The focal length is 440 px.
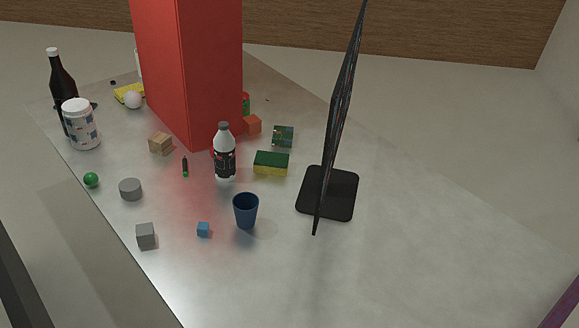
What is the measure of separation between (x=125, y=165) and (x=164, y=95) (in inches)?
10.42

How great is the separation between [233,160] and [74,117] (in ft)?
1.668

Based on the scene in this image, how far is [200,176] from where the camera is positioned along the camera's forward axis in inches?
53.64

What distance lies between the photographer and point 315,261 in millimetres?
1140

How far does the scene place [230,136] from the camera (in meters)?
1.269

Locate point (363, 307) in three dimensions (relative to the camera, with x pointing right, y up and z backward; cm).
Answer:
(17.7, -34.2, -104.6)

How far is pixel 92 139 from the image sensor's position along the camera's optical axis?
141.2 centimetres

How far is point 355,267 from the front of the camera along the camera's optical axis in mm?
1133

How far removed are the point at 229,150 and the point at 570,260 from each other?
0.995m

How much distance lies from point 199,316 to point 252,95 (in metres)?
0.976

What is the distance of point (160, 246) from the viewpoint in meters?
1.147

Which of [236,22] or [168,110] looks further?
[168,110]

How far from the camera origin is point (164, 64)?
4.439 feet

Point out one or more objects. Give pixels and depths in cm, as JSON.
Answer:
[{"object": "sponge", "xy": [271, 162], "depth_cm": 137.2}, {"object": "bottle", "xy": [224, 153], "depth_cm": 127.8}, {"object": "monitor", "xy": [340, 178], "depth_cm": 138.1}, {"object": "cup", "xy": [245, 203], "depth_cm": 121.8}]

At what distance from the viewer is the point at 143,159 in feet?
4.619

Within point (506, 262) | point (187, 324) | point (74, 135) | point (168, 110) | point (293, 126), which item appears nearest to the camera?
point (187, 324)

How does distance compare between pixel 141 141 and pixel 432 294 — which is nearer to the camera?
pixel 432 294

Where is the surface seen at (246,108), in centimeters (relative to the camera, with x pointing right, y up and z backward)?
(-15.3, 19.7, -157.2)
